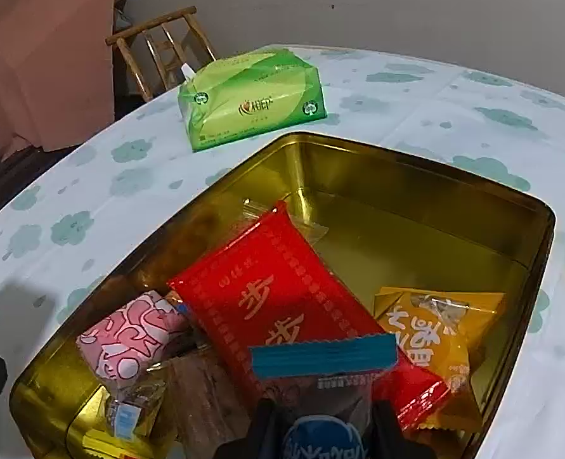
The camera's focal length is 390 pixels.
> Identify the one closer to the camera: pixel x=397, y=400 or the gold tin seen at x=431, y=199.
Pixel x=397, y=400.
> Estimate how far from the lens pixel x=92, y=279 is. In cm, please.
26.0 centimetres.
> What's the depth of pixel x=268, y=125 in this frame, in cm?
36.5 centimetres.
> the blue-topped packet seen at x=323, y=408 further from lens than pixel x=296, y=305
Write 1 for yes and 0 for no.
0
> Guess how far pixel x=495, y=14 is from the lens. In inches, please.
33.9 inches.
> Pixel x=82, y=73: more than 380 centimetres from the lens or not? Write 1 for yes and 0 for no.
0
